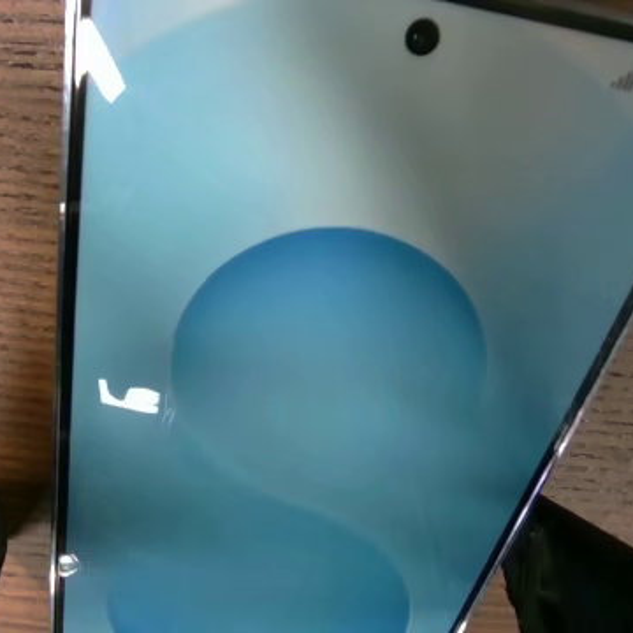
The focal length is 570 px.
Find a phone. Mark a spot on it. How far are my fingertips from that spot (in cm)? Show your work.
Where the fingertips would meet: at (257, 519), depth ≈ 9.5 cm
Phone: at (389, 181), depth ≈ 6.8 cm
Ahead = object depth - fingertip depth = 6.8 - 9.5 = -2.7 cm
Right of the fingertips ≈ 1.6 cm
Down from the fingertips ≈ -5.0 cm
Total distance = √(ahead² + right² + down²) = √((-2.7)² + 1.6² + (-5.0)²) = 5.9 cm
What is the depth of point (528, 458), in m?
0.085
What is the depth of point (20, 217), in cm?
7.4
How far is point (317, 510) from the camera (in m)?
0.087
